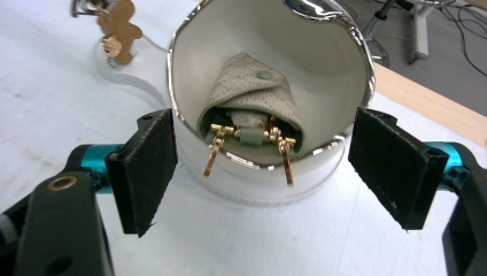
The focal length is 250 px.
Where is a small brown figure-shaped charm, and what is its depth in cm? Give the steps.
Pixel: (122, 31)
Edges: (103, 37), (138, 28)
Size in pixels = √((138 − 103)² + (37 − 28)²) = 36 px
Real size ≈ 3.0 cm
Distance from the camera = focal length × real size / size in pixels = 250 × 3.0 / 36 = 20.8 cm
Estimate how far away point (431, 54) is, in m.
1.342
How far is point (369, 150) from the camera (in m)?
0.098
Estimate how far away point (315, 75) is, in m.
0.175
